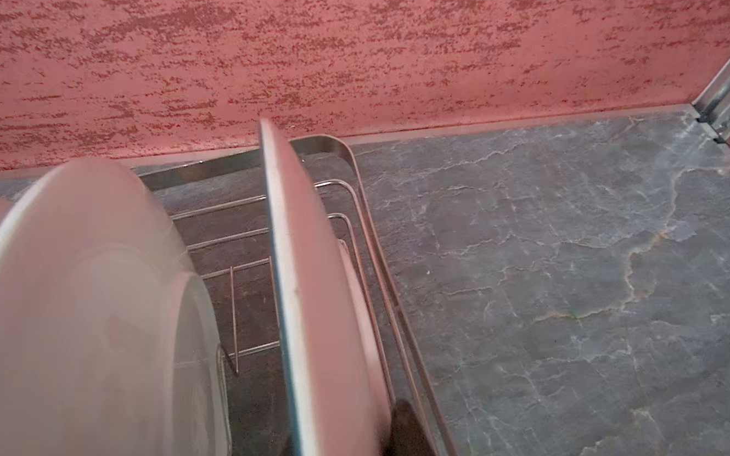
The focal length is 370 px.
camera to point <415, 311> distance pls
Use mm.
The camera is 284 mm from point <415, 311>.
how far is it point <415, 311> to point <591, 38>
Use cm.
About 28.8 cm, straight-line.
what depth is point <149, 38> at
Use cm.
That's 29.7 cm.
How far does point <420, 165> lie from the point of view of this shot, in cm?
Estimated at 35.9 cm.
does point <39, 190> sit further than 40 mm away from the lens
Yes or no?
yes
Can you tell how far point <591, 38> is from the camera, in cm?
The camera is 34.6 cm from point <591, 38>.
